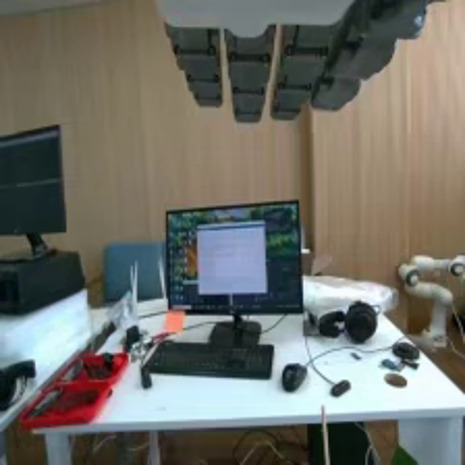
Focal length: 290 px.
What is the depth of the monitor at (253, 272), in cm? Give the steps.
Physical size: about 52.9 cm
Edge pixels: (169, 276), (300, 270)
Size in the image = sqrt((300 - 169)^2 + (276 - 270)^2) = 131 px
Distance from the camera = focal length * physical size / size in the image = 290 * 52.9 / 131 = 117.1 cm
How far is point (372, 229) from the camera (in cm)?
258.8
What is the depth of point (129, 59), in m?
2.73
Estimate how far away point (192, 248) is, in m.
1.17
